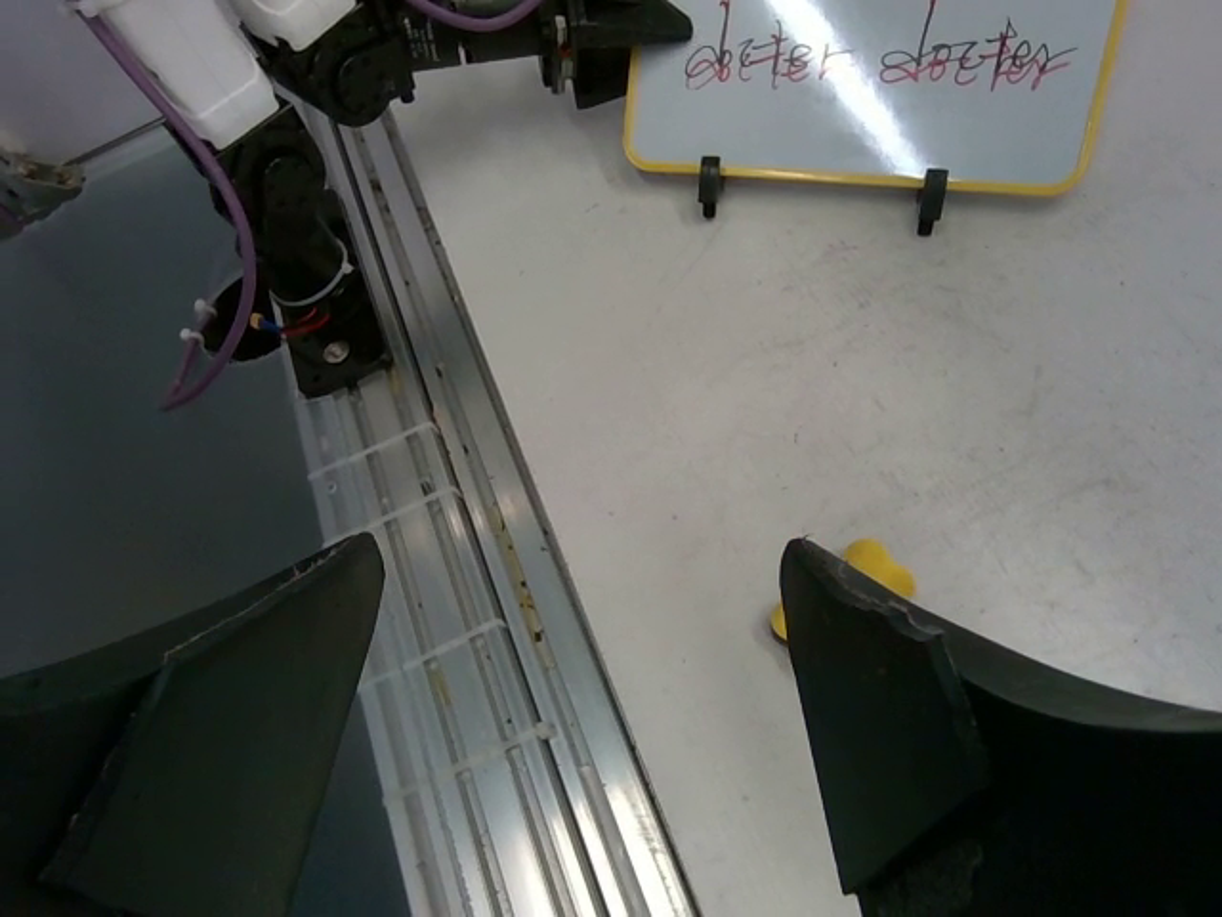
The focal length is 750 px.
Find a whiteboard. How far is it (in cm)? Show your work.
Position in the image: (816, 90)
Edges: (629, 97), (1104, 97)
Size in the image = 1104 − 629 = 475 px
Physical size ≈ 29.8 cm
Distance = focal length × physical size / size in the image = 750 × 29.8 / 475 = 47.1 cm
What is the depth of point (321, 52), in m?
0.444
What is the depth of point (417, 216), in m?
0.606
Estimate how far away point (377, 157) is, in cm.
64.9
